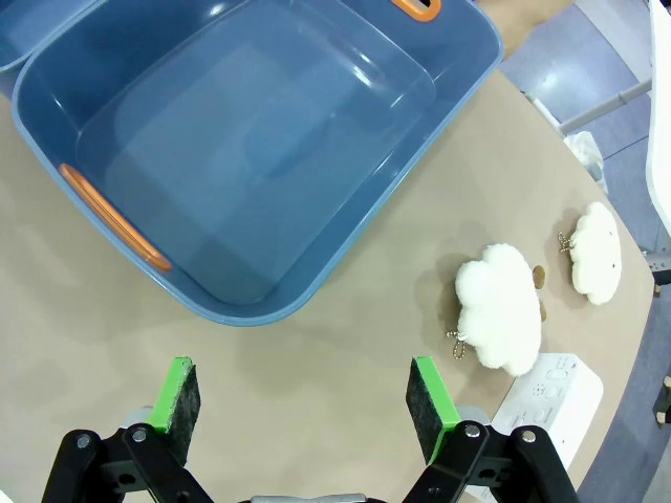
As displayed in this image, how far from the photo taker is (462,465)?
0.08m

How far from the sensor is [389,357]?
260 millimetres

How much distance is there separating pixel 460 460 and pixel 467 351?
0.21 m

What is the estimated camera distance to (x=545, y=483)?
0.231 ft

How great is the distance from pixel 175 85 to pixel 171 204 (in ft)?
0.30

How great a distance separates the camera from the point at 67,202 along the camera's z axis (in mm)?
216

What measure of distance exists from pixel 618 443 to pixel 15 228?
236.3cm

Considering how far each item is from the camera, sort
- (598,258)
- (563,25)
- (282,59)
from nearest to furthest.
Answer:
(282,59) → (598,258) → (563,25)

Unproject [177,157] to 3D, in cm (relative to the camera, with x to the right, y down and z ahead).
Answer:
(-10.7, -6.9, 23.6)

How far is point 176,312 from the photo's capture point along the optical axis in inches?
8.96

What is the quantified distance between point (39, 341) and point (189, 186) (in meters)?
0.15

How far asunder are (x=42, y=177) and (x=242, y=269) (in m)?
0.17

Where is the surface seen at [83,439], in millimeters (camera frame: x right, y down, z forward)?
(-65, 47, 74)

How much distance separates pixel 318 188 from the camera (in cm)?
25.7

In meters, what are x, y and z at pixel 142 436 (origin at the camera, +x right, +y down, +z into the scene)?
(-0.048, 0.044, 0.079)

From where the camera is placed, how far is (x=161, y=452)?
7.4 cm

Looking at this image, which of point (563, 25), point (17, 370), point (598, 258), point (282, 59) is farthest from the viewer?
point (563, 25)

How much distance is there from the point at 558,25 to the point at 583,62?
0.903 feet

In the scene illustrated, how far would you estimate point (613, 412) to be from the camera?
32.0cm

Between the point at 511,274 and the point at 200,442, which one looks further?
the point at 511,274

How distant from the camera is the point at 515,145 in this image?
321 millimetres

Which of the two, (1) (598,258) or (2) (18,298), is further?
(1) (598,258)

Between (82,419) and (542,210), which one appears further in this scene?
(542,210)
